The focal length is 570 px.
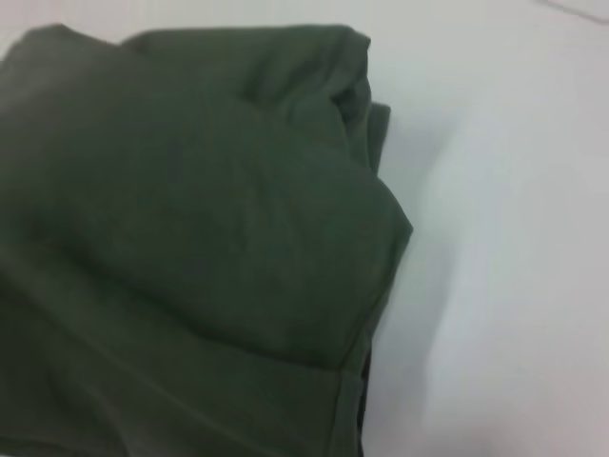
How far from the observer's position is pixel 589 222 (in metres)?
0.31

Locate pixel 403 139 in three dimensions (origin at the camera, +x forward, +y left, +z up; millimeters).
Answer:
(339, -55, 54)

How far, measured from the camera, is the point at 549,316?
288 mm

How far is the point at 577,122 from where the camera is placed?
0.34 meters

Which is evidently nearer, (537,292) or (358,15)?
(537,292)

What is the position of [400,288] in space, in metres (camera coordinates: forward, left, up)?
(0.298, -0.047, -0.030)

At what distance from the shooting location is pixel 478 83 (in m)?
0.35

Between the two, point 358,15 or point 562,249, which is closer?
point 562,249

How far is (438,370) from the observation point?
27.8cm

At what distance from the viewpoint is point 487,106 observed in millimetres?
348

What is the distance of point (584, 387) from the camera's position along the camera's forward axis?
10.72 inches

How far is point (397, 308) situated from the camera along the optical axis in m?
0.29

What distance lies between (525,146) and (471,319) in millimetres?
112

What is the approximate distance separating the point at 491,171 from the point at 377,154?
0.07 metres

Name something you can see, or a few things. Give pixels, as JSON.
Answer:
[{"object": "shirt", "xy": [191, 237]}]

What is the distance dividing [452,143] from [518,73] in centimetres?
6.7

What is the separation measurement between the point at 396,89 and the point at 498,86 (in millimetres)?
62

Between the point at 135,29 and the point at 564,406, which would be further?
the point at 135,29
